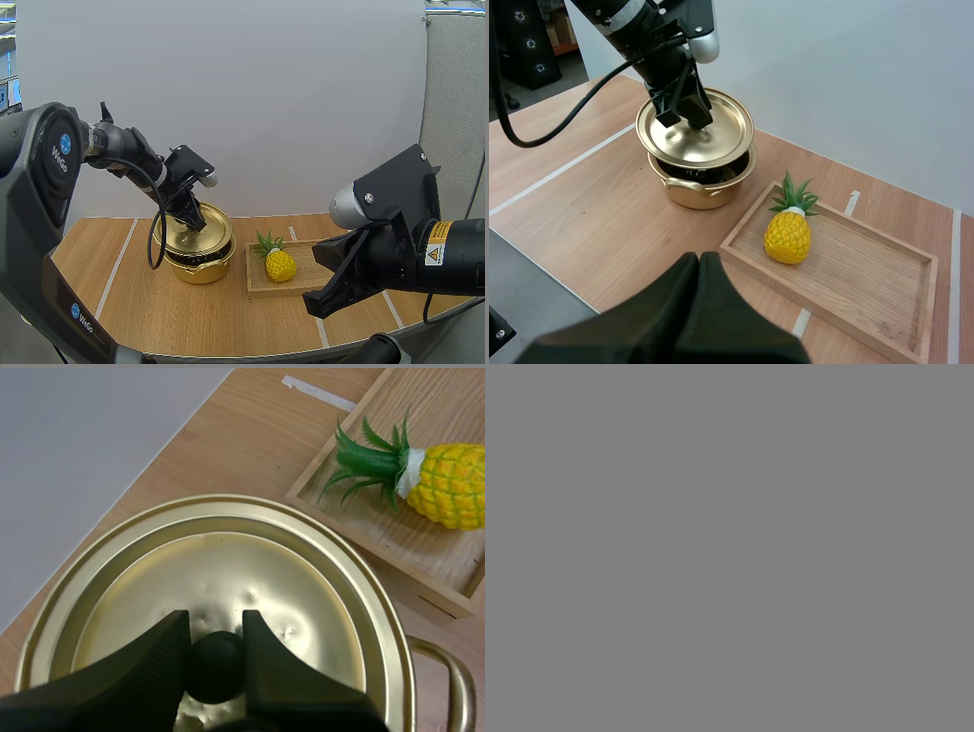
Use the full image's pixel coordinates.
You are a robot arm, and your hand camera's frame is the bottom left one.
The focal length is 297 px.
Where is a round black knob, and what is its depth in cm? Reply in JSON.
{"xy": [216, 667], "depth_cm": 11.4}
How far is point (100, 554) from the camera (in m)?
0.143
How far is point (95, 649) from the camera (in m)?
0.139
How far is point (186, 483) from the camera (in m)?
0.296
